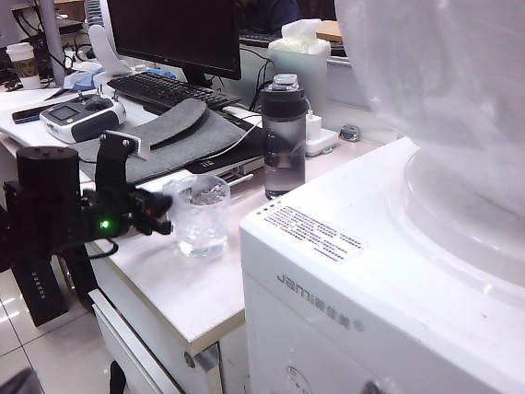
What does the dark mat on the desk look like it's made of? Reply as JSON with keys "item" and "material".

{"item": "dark mat", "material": "felt or similar fabric"}

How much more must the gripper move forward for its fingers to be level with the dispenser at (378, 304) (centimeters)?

10.4 cm

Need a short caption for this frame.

Robot gripper at a cluttered office desk

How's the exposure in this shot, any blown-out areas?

It's bright overall, with the white surfaces on the right looking close to washed out.

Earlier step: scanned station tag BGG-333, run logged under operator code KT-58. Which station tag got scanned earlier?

The station tag scanned earlier was BGG-333.

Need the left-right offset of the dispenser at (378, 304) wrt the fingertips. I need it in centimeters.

8.2 cm to the right

